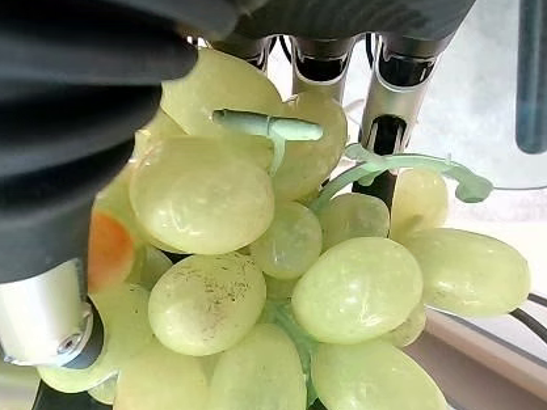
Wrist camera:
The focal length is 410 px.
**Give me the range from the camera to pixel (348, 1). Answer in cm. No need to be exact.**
9 cm

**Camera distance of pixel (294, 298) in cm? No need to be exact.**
11 cm

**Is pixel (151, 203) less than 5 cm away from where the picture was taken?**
no

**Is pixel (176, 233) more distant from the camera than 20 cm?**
no

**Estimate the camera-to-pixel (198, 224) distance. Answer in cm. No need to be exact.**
9 cm

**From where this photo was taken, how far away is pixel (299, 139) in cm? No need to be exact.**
11 cm

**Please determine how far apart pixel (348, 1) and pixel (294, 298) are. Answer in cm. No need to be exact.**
7 cm

